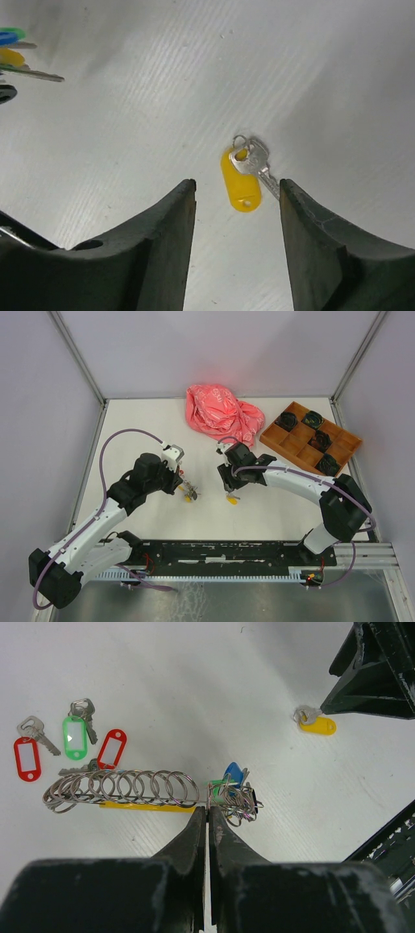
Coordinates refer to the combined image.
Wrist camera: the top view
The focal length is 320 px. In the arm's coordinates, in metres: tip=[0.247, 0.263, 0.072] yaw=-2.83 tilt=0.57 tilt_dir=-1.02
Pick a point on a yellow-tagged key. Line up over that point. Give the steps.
Yellow-tagged key: pixel (243, 177)
Where the gripper would land: (253, 142)
Gap right in the image ≈ -0.006 m
Gap up in the image ≈ -0.025 m
Image right, in the arm's axes = (cos(yaw), sin(yaw)) = (cos(-2.83), sin(-2.83)) = (-0.952, -0.307)
Image up, in the arm's axes = (-sin(yaw), cos(yaw)) = (0.307, -0.952)
Move = gap right × image right + gap up × image up = -0.006 × (-0.952, -0.307) + (-0.025) × (0.307, -0.952) = (-0.002, 0.026) m
New position = tip + move = (0.247, 0.263) + (-0.002, 0.026) = (0.245, 0.289) m
Distance to move = √((-0.002)² + 0.026²) = 0.026 m
Lined up before moving (within 0.02 m)? 0.026 ≥ 0.02, so no
